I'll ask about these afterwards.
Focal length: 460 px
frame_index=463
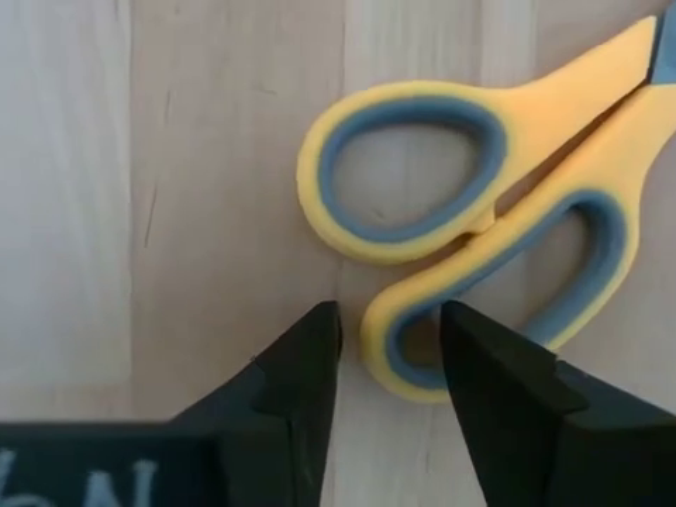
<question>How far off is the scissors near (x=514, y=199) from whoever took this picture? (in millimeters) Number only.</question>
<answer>95</answer>
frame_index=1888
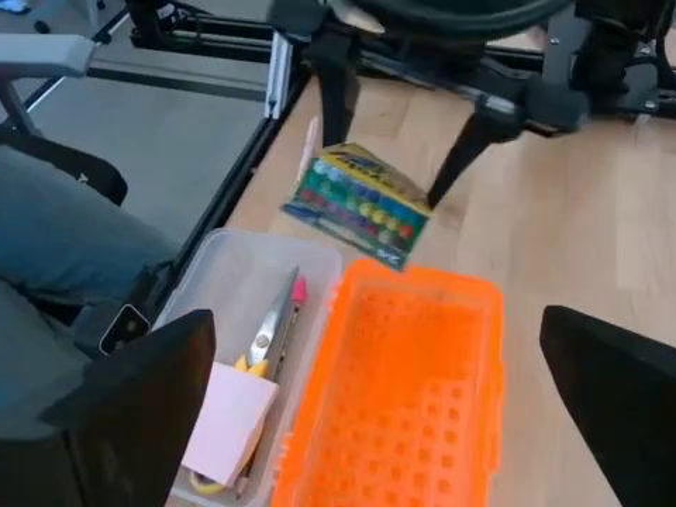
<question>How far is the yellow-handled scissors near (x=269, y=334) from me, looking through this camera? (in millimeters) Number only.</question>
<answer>400</answer>
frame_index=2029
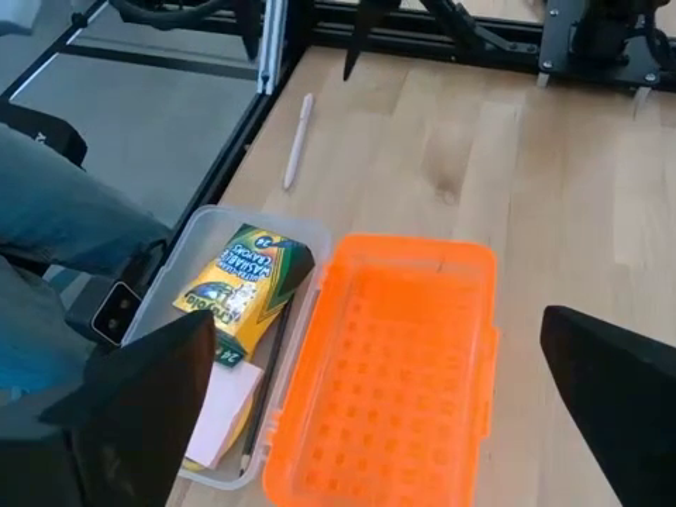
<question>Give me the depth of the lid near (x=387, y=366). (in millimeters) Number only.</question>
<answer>362</answer>
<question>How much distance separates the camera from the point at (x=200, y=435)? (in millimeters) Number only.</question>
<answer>332</answer>
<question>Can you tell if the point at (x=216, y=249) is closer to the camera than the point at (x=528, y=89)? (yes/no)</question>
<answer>yes</answer>
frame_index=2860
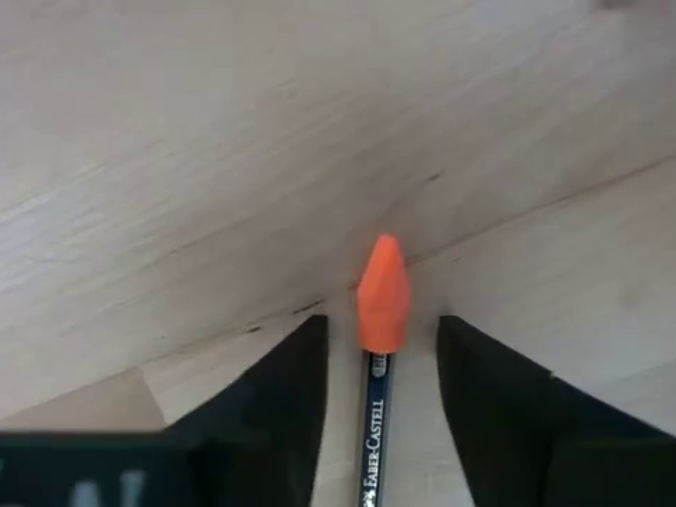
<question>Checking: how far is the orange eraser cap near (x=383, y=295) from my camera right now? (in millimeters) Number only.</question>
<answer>104</answer>
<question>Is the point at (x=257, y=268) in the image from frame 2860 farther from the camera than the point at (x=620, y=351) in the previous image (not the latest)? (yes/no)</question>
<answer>yes</answer>
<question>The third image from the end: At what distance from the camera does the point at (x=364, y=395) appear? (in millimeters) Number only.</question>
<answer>364</answer>
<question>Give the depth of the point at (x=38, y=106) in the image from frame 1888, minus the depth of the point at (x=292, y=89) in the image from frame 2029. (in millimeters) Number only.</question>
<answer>1534</answer>
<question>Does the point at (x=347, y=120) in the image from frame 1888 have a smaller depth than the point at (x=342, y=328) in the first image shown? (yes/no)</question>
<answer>no</answer>
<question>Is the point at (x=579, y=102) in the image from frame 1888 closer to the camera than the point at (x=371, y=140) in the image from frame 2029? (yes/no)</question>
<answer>yes</answer>
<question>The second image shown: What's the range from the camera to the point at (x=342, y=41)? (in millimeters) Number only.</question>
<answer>253</answer>
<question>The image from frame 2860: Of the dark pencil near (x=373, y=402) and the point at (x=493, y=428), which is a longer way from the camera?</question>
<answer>dark pencil near (x=373, y=402)</answer>
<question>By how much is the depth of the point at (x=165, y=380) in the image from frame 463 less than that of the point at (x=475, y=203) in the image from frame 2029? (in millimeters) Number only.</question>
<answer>353</answer>
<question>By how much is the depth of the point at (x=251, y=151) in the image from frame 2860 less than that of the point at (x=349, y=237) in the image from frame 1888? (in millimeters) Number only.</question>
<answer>138</answer>
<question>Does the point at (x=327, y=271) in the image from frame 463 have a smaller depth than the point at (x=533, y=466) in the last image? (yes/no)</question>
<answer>no</answer>
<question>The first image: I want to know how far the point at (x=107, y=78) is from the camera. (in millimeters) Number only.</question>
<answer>90</answer>
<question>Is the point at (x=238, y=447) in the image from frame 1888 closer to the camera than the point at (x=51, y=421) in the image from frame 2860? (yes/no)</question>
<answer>no</answer>
